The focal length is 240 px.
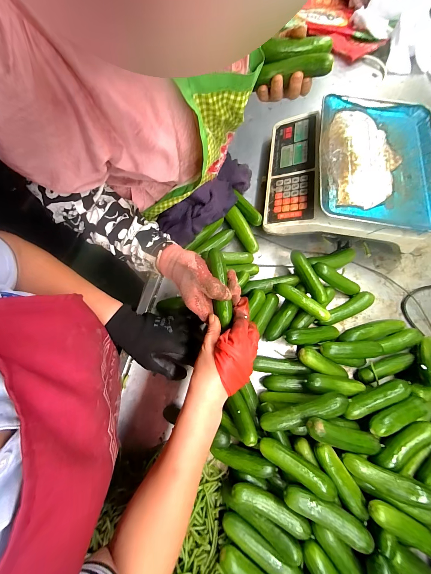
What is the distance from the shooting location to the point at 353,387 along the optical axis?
1.322 ft

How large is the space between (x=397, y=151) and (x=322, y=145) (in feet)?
0.501

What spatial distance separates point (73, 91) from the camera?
0.211m

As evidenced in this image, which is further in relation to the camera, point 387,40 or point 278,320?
point 387,40

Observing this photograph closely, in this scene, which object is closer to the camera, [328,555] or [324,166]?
[328,555]

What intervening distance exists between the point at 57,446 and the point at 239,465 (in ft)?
0.943

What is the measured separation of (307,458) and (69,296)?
1.282ft

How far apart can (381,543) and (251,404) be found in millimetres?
224

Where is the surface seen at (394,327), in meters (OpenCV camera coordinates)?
(0.340, 0.075, 0.465)

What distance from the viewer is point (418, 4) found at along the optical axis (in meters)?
0.707

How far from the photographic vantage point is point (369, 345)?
1.392 feet

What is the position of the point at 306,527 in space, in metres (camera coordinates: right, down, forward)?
(0.126, 0.334, 0.344)

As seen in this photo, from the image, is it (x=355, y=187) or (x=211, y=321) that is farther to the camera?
(x=355, y=187)

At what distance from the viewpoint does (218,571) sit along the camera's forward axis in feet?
1.078

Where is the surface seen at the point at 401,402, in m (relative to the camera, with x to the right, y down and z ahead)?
(0.284, 0.176, 0.377)

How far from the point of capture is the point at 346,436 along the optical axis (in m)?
0.347

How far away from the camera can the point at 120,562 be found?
247mm

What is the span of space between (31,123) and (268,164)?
1.591 ft

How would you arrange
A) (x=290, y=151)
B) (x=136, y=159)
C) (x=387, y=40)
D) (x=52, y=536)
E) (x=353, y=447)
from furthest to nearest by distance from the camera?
1. (x=387, y=40)
2. (x=290, y=151)
3. (x=353, y=447)
4. (x=136, y=159)
5. (x=52, y=536)

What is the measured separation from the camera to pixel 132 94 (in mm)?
231

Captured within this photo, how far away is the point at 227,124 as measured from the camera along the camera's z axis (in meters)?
0.365

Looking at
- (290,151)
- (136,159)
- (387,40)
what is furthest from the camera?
(387,40)

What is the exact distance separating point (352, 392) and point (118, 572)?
0.375m
